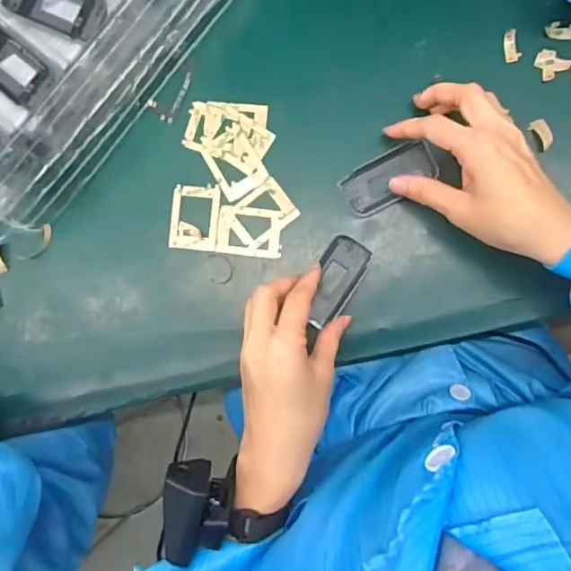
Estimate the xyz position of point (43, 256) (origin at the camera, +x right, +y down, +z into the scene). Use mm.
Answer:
(-211, -25, 455)

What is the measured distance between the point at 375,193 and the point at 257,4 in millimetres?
190

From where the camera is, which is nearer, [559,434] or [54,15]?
[559,434]

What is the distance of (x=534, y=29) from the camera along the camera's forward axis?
1.353 ft

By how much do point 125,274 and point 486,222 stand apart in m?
0.29

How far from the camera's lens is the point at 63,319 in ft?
1.49

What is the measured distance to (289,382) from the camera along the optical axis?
349 millimetres

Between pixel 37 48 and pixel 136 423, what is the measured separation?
3.216ft

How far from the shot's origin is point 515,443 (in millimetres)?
302

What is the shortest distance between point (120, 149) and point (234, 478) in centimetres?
28.4

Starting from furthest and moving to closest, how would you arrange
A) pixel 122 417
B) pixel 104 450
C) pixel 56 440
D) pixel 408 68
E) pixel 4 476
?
1. pixel 122 417
2. pixel 104 450
3. pixel 56 440
4. pixel 408 68
5. pixel 4 476

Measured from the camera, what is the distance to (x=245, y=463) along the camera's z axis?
36.8 centimetres

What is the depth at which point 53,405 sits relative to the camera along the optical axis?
0.45 metres

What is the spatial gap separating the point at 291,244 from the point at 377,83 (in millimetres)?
150

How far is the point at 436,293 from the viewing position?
0.42 metres

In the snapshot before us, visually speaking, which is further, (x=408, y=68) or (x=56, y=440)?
(x=56, y=440)

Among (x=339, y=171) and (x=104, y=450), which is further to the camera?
(x=104, y=450)

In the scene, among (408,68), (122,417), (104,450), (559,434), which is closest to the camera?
(559,434)

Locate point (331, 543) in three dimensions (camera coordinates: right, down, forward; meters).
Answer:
(0.026, 0.146, 0.296)

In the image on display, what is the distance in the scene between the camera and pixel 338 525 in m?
0.31

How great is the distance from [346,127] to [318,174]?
1.78 inches

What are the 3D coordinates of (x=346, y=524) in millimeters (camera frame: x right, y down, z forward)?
(36, 142, 309)

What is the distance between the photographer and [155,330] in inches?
17.45
